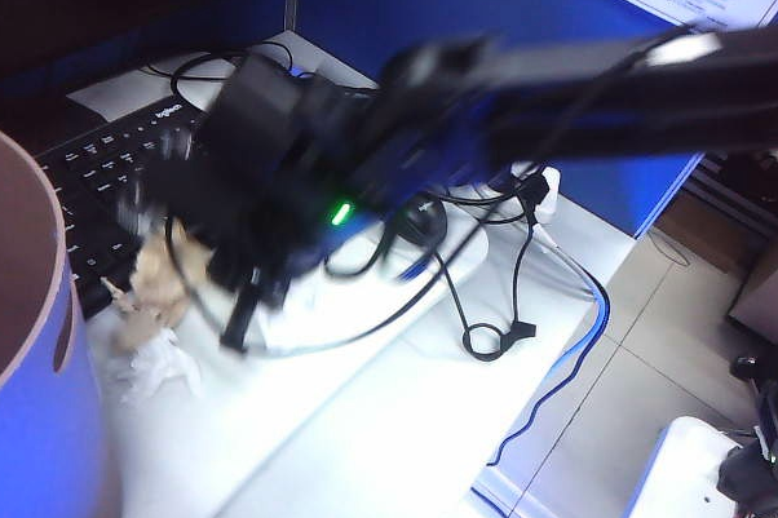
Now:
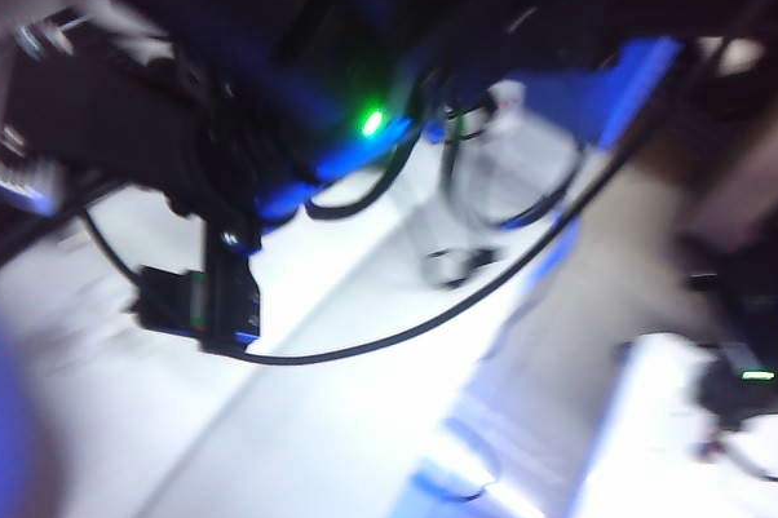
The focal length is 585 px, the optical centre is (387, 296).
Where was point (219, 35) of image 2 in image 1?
moved
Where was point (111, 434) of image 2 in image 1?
[166, 472]
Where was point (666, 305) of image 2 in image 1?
[707, 390]
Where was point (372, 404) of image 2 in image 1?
[405, 466]
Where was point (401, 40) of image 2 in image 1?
moved
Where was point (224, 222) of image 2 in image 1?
moved
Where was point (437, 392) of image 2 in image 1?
[467, 459]
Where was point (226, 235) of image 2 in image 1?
moved
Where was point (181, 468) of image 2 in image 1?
[223, 510]
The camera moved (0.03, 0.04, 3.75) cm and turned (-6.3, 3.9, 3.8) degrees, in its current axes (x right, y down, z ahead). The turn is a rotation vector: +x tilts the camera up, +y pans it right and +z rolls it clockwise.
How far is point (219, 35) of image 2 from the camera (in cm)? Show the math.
In image 1: it moved, so can't triangulate
Depth by eye ≈ 17.1 cm
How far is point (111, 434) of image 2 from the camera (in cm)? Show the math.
In image 1: (166, 472)
Lens distortion: small
Without the rotation = (166, 472) rotated by (6.3, -3.9, -3.8) degrees = (136, 423)
Disparity in x = 136 - 111 = 25 px
Pixels from centre = 136 - 387 = -251 px
Depth = (focal length × move right - pixels from centre × move ahead) / disparity = (585 × 0.03 - (-251) × 3.75) / 25 = (17.55 - (-941.25)) / 25 = 958.8 / 25 = 38.4 cm
